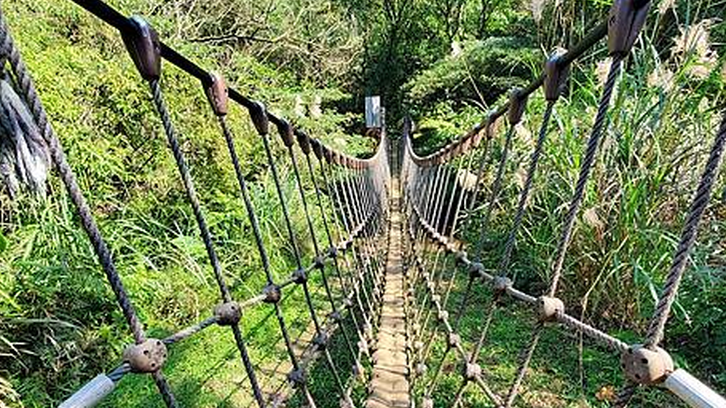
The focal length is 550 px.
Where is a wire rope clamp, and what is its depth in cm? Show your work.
Pixel: (144, 48)
Edge pixels: (133, 16), (155, 80)
Size in the image = sqrt((155 - 133)^2 + (80 - 16)^2) = 68 px
Real size ≈ 12.0 cm
Distance from the camera = focal length * real size / size in the image = 550 * 12.0 / 68 = 97.1 cm
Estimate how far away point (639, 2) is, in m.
0.88
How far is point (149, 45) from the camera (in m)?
0.97
